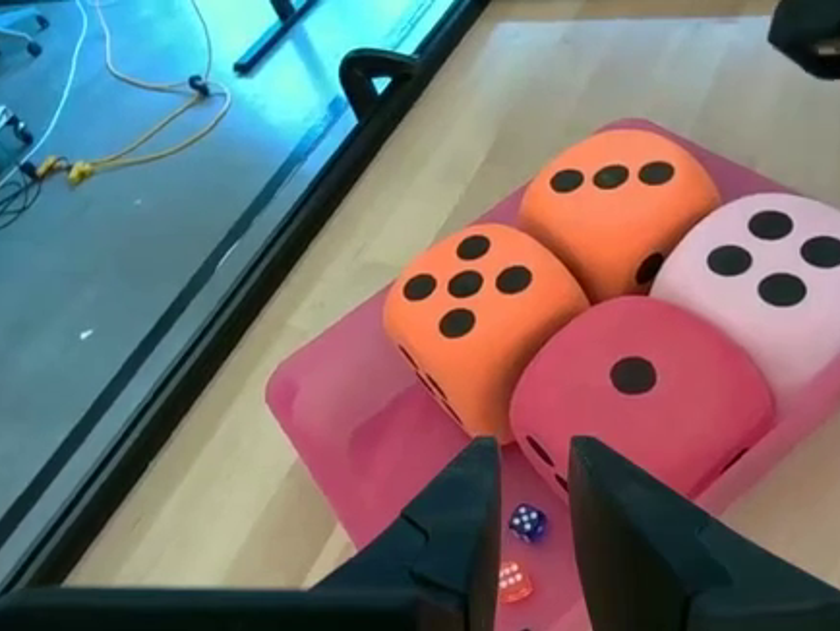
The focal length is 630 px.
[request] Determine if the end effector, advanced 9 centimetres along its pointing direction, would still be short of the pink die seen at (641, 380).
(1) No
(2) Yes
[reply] 2
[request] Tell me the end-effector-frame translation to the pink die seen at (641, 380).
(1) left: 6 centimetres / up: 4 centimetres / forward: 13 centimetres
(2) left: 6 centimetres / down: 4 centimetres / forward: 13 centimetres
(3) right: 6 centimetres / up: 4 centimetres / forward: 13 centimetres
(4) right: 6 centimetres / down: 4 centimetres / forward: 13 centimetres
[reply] 4
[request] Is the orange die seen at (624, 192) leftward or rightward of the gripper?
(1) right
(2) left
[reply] 1
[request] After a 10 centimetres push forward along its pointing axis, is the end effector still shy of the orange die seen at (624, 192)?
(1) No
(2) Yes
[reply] 2
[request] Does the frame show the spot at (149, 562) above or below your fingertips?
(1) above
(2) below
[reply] 2
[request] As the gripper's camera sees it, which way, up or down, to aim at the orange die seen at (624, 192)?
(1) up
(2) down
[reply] 1
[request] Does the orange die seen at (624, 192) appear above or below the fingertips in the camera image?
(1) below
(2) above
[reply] 2
